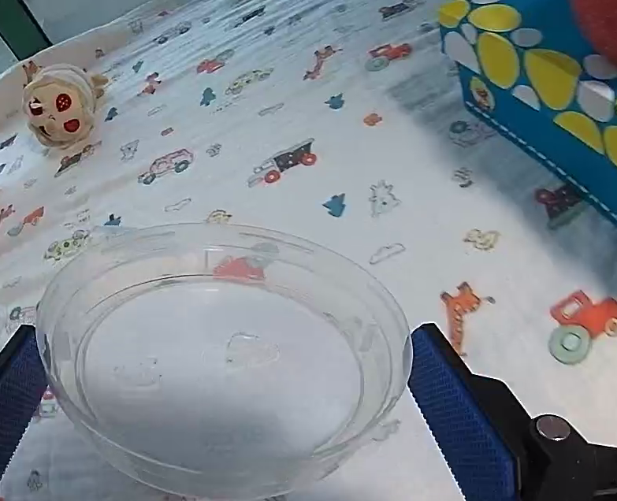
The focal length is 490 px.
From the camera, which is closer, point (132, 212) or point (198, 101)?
point (132, 212)

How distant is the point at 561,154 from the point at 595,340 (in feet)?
0.349

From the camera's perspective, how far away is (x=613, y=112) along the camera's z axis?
0.184m

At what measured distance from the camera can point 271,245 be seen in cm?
16.6

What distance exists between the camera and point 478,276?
0.839 ft

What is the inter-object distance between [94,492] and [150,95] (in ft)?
1.341

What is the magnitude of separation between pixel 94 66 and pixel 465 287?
57.0 centimetres

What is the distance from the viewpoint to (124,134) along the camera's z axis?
46.2 centimetres

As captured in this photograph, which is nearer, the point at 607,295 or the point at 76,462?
the point at 607,295

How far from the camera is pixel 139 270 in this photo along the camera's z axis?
5.74 inches

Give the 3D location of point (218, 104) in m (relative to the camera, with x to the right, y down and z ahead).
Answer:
(-0.083, -0.138, 0.438)

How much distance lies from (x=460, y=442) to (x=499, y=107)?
0.252 m

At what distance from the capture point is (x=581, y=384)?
198mm

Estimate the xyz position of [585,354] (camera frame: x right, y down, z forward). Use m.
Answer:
(0.137, 0.053, 0.206)

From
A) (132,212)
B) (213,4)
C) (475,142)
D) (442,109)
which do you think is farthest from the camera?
(213,4)

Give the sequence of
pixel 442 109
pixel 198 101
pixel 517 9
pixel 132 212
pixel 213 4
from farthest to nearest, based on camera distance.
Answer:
pixel 213 4 → pixel 198 101 → pixel 132 212 → pixel 442 109 → pixel 517 9

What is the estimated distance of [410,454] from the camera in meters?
0.211

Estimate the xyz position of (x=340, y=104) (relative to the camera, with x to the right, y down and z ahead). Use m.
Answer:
(0.028, -0.117, 0.382)

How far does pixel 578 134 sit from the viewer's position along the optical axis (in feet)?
0.703

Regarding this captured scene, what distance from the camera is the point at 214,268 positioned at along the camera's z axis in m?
0.156

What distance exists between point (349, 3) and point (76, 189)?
0.352 meters

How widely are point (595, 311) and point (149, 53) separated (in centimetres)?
57.6

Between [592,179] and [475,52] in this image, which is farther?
[475,52]
